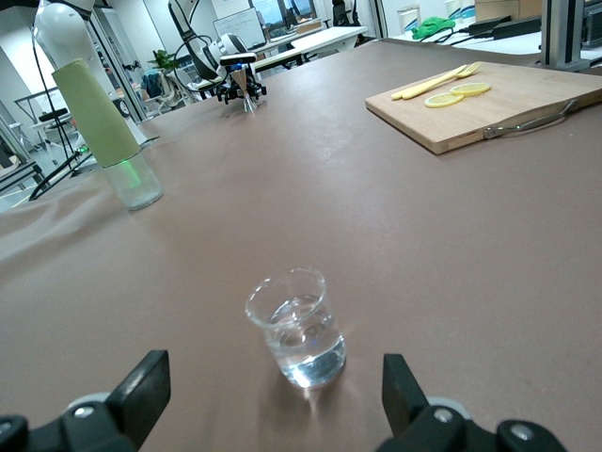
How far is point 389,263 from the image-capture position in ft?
0.98

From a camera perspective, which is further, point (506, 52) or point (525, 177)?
point (506, 52)

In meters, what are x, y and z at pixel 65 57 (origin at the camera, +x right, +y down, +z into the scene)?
(-0.581, -0.415, 0.881)

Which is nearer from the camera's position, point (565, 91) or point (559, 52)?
point (565, 91)

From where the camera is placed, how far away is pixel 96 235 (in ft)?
1.86

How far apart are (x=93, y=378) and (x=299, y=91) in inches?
39.35

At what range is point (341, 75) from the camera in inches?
44.71

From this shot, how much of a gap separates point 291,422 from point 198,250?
26.0 cm

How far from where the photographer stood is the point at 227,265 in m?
0.37

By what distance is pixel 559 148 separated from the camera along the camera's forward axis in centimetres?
37.2

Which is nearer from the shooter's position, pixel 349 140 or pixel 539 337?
pixel 539 337

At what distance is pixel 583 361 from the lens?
0.605ft

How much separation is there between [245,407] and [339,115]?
62.8 centimetres

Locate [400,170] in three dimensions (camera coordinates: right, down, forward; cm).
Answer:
(11.7, -6.8, 43.7)

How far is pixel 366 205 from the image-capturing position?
39.2 centimetres

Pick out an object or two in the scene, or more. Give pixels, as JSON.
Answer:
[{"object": "glass", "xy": [297, 326]}]

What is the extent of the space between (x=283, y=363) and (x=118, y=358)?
0.17 meters

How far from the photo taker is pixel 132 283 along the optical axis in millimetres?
401
